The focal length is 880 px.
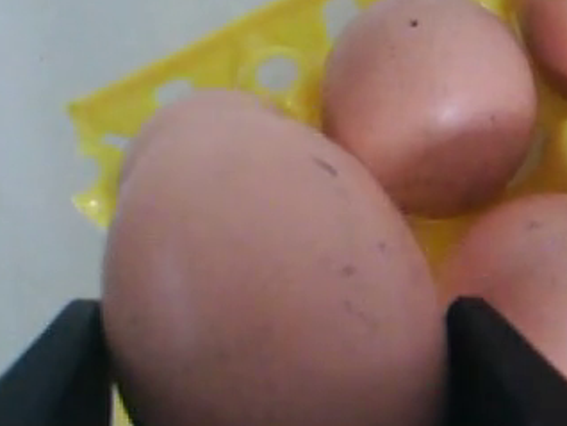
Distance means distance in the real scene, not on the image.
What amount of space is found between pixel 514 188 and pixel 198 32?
11.8cm

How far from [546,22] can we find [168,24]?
0.123 meters

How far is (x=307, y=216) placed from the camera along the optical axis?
0.337 feet

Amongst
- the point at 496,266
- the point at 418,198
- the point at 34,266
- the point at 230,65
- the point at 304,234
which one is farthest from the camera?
the point at 34,266

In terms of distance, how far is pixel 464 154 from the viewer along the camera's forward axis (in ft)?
0.518

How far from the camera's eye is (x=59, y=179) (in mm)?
245

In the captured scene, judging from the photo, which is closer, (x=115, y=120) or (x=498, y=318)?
(x=498, y=318)

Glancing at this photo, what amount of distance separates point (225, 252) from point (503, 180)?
0.083 meters

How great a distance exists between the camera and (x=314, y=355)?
0.097m

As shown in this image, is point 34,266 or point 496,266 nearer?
point 496,266

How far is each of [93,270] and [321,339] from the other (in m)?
0.146

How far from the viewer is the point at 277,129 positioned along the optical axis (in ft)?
0.373

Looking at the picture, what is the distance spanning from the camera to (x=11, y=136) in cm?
25.3

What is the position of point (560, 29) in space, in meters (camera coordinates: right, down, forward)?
(0.054, -0.036, 0.170)

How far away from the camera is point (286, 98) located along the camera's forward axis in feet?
0.613

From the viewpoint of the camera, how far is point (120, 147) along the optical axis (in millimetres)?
204

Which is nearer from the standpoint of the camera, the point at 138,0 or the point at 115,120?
the point at 115,120

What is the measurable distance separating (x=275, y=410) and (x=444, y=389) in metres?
0.022

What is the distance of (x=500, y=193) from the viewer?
17.1 cm

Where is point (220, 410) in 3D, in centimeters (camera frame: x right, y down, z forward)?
(-0.7, 2.1, 9.8)

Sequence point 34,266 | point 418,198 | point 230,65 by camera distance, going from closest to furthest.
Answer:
point 418,198, point 230,65, point 34,266

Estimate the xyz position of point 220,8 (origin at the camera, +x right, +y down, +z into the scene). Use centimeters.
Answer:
(-1.9, -6.1, 25.7)
